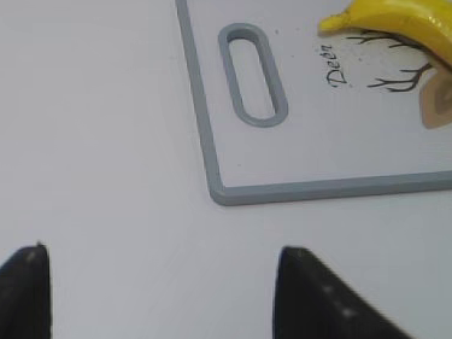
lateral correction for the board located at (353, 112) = right
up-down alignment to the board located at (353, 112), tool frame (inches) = 2.5 down
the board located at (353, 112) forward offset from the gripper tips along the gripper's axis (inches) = 12.2
